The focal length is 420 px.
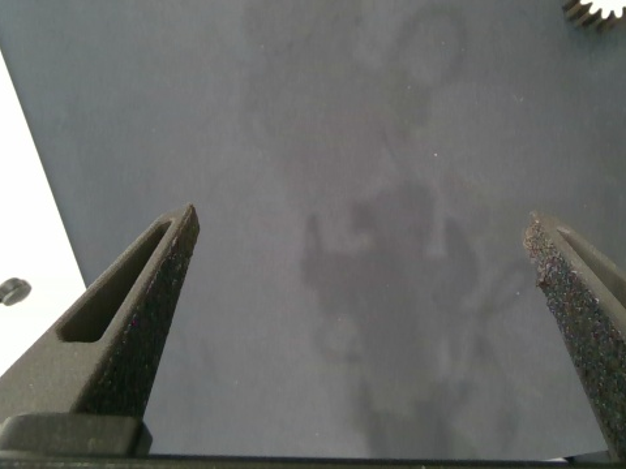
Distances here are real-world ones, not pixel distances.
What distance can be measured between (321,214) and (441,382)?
0.162 meters

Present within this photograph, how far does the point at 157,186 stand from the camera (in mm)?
330

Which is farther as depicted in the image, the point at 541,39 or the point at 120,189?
the point at 120,189

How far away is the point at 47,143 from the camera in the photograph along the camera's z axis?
1.111 ft

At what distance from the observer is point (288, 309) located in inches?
13.08

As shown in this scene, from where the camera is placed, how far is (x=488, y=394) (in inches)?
12.77

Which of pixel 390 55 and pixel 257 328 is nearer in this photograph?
pixel 390 55

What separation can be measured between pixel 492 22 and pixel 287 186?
0.617 feet

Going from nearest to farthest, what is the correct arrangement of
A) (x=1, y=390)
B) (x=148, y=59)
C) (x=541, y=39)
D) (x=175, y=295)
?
1. (x=1, y=390)
2. (x=175, y=295)
3. (x=541, y=39)
4. (x=148, y=59)

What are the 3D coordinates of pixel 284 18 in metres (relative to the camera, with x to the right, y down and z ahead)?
(-0.020, -0.156, 0.305)

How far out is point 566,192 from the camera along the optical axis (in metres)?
0.299

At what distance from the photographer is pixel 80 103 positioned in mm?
331

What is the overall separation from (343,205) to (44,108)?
0.807 feet

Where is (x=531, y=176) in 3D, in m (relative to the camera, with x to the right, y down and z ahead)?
(0.159, -0.042, 0.301)

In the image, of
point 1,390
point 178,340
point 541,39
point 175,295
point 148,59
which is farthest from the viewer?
point 178,340

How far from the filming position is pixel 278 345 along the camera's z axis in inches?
13.24

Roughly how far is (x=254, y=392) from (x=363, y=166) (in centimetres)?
20.0

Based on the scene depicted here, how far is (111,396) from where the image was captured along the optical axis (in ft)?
0.247

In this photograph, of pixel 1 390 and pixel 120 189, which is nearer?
pixel 1 390

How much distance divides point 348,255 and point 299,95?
0.410 feet

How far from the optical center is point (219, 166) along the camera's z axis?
0.323m

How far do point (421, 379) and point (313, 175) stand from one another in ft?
0.592

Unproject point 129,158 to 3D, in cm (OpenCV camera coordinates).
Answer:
(-14.1, -5.9, 33.0)
